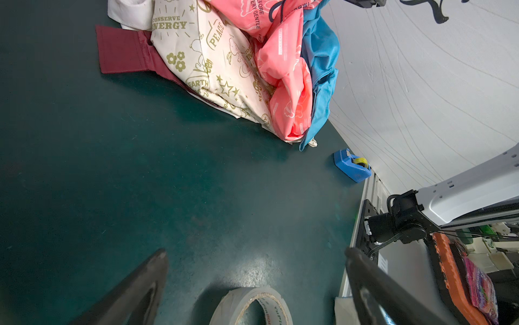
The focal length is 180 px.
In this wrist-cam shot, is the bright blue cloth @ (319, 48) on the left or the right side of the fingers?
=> That's right.
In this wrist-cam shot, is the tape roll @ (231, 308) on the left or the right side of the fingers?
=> That's left.
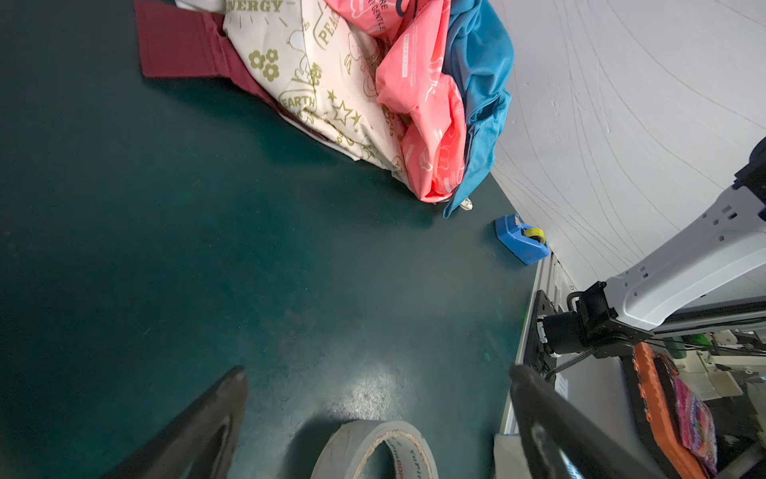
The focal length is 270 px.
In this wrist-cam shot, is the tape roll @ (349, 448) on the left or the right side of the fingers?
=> That's left.
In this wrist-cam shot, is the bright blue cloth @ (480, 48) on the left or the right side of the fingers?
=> That's right.
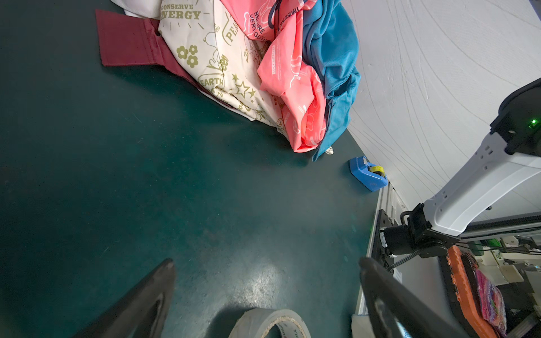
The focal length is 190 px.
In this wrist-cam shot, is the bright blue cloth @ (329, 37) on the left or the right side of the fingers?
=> That's right.
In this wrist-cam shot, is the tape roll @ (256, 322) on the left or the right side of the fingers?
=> That's left.
